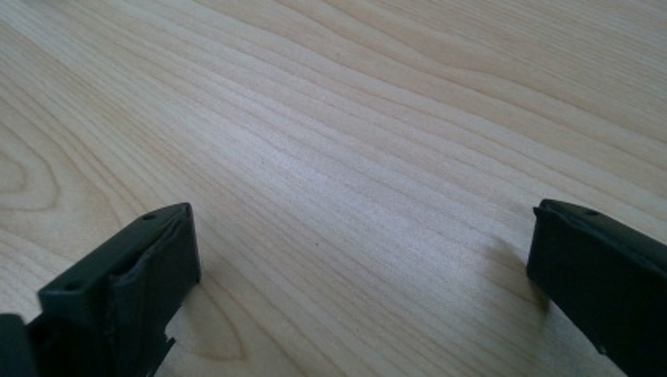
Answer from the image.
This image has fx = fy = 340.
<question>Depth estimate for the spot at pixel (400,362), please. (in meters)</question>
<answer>Maybe 0.099 meters.</answer>
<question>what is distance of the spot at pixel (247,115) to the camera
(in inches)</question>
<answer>5.2 inches from the camera.</answer>
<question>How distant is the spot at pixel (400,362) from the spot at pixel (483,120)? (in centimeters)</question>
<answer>That's roughly 9.3 centimeters.</answer>
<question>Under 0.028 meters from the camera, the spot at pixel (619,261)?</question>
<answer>no</answer>
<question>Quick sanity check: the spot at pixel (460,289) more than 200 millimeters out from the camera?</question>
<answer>no</answer>
